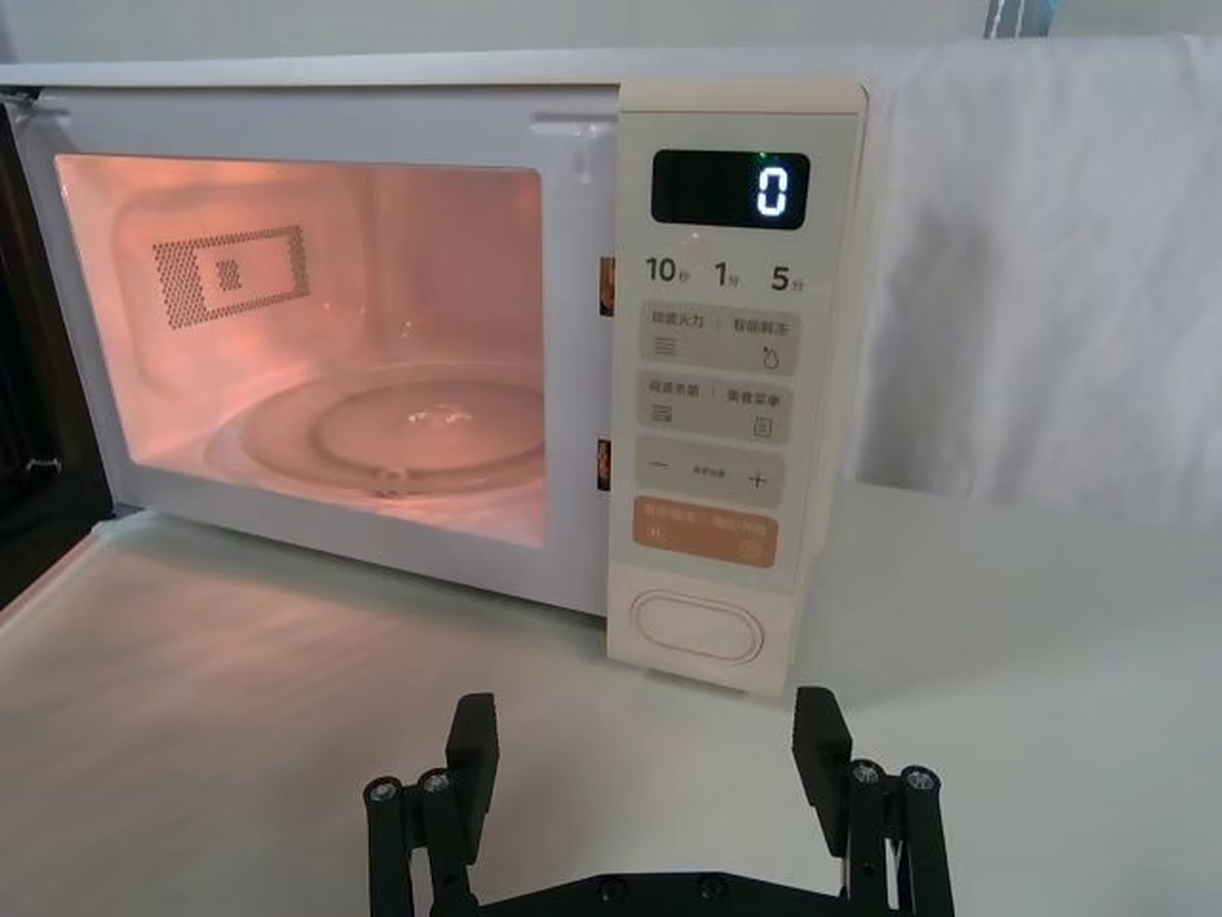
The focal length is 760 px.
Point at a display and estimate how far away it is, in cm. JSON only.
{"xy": [730, 190], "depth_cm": 25.4}
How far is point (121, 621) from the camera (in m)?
0.385
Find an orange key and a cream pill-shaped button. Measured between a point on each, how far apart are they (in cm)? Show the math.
Orange key: at (707, 533), depth: about 30.6 cm
Cream pill-shaped button: at (699, 625), depth: about 32.5 cm
Offset in the image plane: about 4.1 cm
Depth offset = 32.5 - 30.6 = 1.9 cm
Total distance = sqrt(offset in the image plane^2 + depth offset^2) = sqrt(4.1^2 + 1.9^2) = 4.5 cm
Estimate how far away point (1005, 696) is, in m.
0.352
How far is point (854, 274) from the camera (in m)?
0.277
